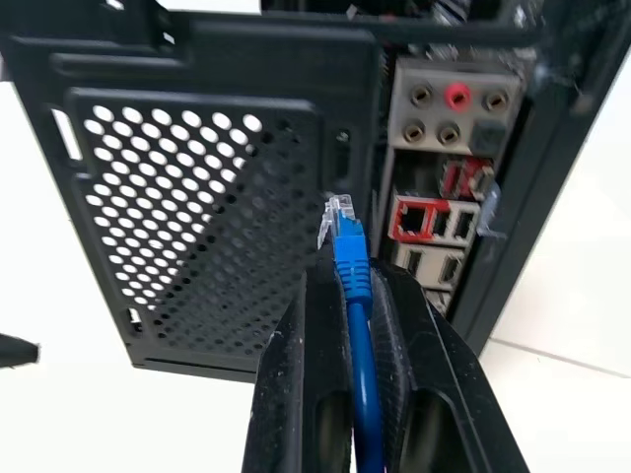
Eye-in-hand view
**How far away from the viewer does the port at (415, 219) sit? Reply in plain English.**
The port at (415, 219) is at a depth of 5.4 inches.

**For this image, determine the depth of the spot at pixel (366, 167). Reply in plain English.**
The camera sees the spot at pixel (366, 167) at a depth of 5.0 inches.

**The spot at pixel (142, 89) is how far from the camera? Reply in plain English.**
The range from the camera to the spot at pixel (142, 89) is 4.5 inches.

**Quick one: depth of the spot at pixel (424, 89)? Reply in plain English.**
By my estimate, the spot at pixel (424, 89) is 4.4 inches from the camera.

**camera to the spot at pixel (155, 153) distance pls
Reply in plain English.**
From the viewpoint of this photo, the spot at pixel (155, 153) is 5.0 inches away.

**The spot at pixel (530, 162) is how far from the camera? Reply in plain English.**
Along the camera's viewing axis, the spot at pixel (530, 162) is 4.8 inches out.

